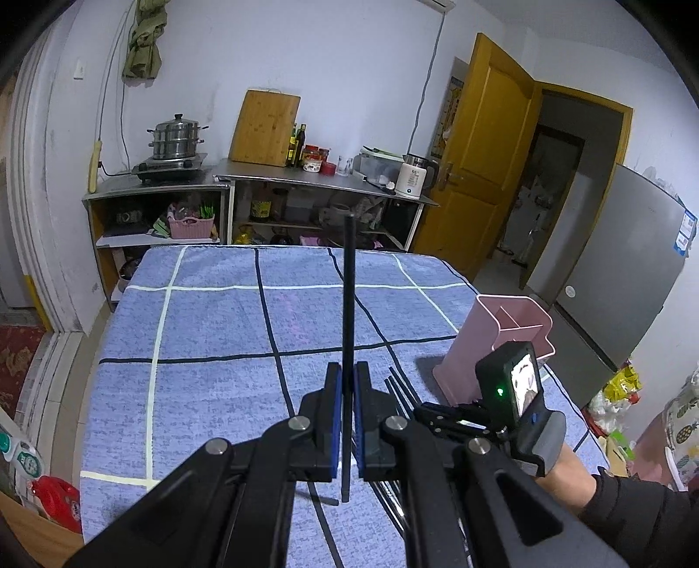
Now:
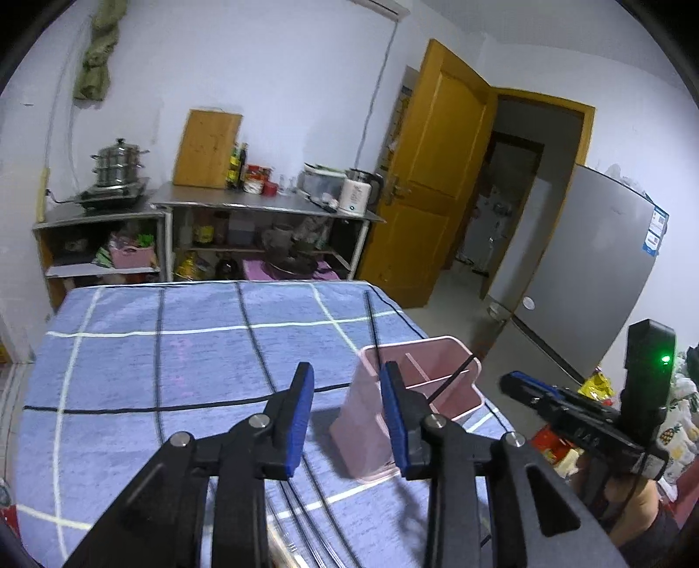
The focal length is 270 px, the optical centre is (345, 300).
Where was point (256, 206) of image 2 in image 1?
[317, 183]
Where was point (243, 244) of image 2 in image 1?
[300, 220]
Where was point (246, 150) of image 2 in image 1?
[304, 130]
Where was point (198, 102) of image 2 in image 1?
[256, 83]
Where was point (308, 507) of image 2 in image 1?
hidden
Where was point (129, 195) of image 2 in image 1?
[191, 167]
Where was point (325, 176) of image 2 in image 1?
[383, 159]
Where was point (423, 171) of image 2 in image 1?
[474, 159]
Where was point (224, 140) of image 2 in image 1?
[283, 120]
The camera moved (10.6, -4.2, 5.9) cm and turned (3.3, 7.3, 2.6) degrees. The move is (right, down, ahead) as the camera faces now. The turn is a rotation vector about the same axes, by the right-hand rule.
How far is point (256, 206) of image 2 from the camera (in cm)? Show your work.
Match in image 1: (317, 183)
Lens distortion: too large to triangulate
Estimated depth: about 108.6 cm
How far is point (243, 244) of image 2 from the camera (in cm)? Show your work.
Match in image 1: (300, 220)
Lens distortion: too large to triangulate
Estimated depth: about 143.7 cm
